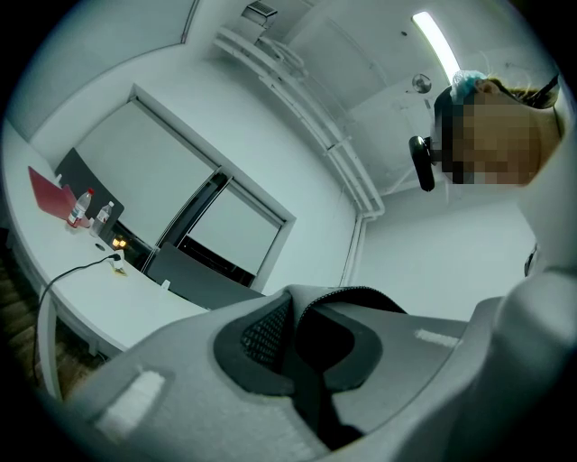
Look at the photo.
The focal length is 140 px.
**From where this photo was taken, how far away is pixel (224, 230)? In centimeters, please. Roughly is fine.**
about 109 centimeters

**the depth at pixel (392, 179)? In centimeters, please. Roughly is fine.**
about 217 centimeters

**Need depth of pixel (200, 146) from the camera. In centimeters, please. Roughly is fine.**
about 94 centimeters

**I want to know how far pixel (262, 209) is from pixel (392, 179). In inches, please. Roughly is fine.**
about 99 inches

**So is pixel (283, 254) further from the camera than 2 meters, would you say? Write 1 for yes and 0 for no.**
0

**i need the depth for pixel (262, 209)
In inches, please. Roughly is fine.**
about 52 inches

